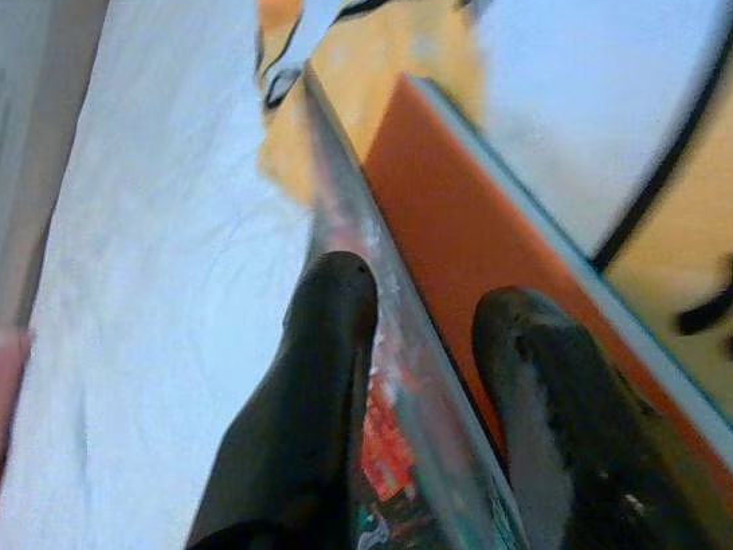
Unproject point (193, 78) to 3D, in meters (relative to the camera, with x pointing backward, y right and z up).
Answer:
(-0.553, -0.176, 0.201)

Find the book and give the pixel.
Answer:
[410, 381]

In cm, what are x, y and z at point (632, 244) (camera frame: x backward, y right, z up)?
(-11.1, 5.5, 0.6)

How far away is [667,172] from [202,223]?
372 mm

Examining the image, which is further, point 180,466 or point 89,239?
point 89,239

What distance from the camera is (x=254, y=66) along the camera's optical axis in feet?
1.378

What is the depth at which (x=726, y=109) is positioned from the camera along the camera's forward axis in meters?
0.099

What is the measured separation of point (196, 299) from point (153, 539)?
159 mm

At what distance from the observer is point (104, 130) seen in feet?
2.788

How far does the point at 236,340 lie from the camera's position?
1.085 ft

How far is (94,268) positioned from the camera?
679 mm

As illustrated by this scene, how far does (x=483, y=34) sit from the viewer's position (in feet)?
0.490

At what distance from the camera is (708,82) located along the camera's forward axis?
0.333 feet

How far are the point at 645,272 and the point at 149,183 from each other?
565 millimetres

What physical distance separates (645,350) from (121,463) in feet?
1.439

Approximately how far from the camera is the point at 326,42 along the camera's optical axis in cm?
25.3

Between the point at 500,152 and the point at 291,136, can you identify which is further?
the point at 291,136
